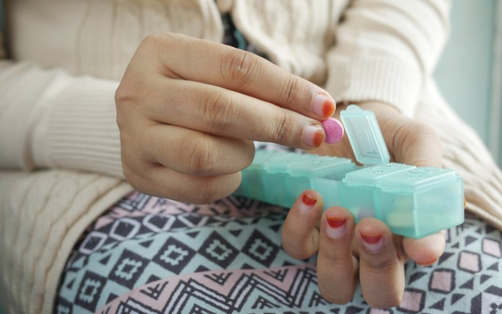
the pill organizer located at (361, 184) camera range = 24.5 centimeters
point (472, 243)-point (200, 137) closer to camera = point (200, 137)
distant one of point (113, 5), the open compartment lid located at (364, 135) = point (113, 5)
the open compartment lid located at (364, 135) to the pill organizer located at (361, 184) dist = 3.2 centimeters
